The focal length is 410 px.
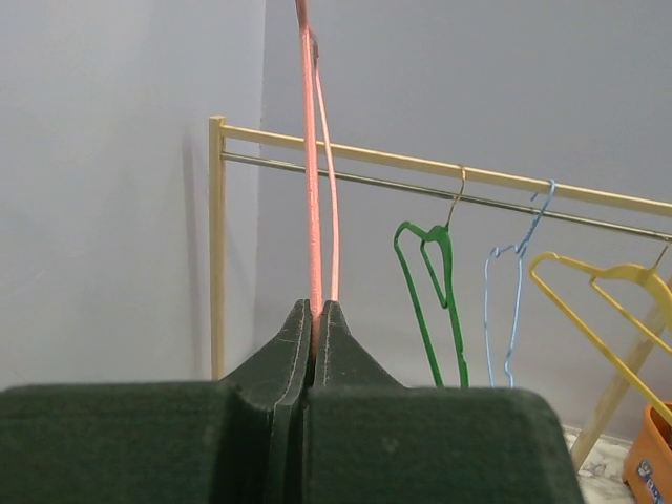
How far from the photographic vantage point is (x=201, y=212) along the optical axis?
607 millimetres

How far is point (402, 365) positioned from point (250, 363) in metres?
0.937

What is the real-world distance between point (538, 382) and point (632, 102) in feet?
1.977

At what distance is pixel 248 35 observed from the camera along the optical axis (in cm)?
65.4

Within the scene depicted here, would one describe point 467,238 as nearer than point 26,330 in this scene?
No

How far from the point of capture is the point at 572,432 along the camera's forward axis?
93.2cm

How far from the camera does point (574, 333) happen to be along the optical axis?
86.5 cm

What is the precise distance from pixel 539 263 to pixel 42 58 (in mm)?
782

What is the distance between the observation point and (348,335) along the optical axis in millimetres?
106

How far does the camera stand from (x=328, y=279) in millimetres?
918

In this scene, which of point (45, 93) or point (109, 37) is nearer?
point (45, 93)

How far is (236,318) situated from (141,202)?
45.0cm

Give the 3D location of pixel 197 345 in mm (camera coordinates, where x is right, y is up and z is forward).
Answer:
(-235, -148, 683)

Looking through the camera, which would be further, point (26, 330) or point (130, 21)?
point (130, 21)

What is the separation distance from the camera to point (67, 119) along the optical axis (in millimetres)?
345

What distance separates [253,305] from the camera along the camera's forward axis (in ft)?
3.206

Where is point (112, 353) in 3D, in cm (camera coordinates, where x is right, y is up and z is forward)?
(-25.6, -10.9, 46.1)
